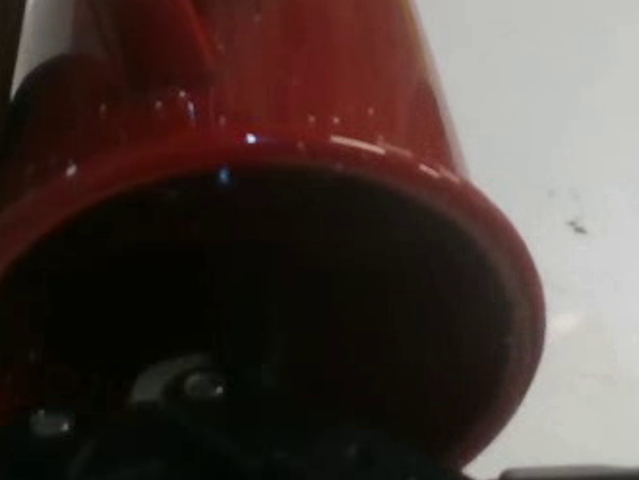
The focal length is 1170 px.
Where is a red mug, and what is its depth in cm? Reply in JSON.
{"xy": [196, 244], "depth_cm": 23.8}
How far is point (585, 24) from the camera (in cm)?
46.5
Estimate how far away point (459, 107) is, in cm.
40.0
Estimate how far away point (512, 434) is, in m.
0.306
